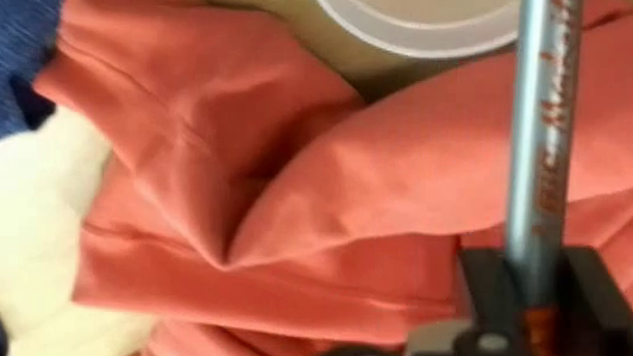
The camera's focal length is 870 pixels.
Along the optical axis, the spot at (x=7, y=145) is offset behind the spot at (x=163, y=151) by 87 millimeters.
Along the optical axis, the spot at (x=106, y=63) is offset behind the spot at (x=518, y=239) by 269 millimeters.
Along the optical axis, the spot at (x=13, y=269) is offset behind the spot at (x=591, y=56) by 183 millimeters.
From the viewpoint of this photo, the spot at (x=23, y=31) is 418 millimeters away.
